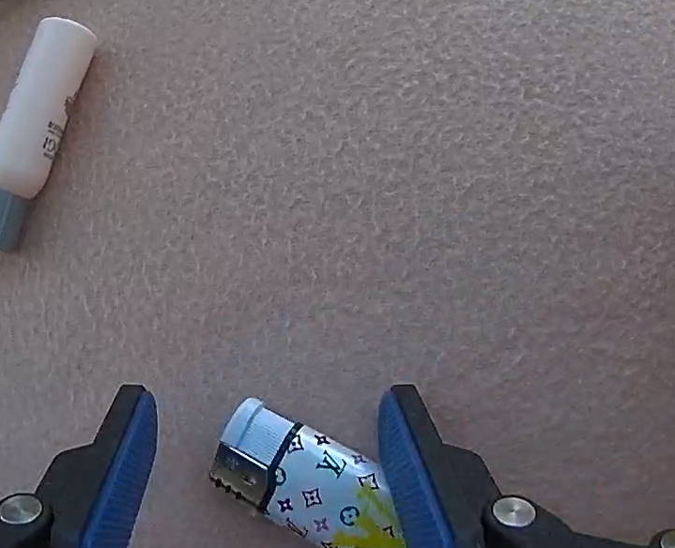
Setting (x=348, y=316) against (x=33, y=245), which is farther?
(x=33, y=245)

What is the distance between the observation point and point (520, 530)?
76 millimetres

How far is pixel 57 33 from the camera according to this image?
0.145 m

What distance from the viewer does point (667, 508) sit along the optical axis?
0.113m

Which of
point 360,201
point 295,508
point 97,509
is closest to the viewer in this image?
point 97,509

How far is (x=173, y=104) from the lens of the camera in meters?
0.154

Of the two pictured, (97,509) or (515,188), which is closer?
(97,509)

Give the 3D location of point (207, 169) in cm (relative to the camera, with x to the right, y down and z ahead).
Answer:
(-3.4, -2.8, 14.8)

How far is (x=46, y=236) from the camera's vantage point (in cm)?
15.5

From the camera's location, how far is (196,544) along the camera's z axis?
13.2 centimetres

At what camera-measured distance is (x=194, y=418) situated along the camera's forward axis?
0.452 feet

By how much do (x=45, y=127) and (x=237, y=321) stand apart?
0.080 meters

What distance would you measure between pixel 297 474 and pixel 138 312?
0.060 m

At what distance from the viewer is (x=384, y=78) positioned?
0.143 meters

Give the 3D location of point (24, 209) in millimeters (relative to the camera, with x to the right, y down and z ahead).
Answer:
(-91, -18, 151)

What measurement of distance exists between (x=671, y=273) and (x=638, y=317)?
14 mm

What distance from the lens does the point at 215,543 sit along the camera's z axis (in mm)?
131

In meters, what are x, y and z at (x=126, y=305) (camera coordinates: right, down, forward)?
(-0.056, 0.009, 0.146)

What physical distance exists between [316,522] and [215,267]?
67mm

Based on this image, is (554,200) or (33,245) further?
(33,245)

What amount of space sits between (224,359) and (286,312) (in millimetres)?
19

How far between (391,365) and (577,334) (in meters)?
0.044

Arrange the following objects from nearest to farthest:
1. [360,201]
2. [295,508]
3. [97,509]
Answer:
[97,509] < [295,508] < [360,201]
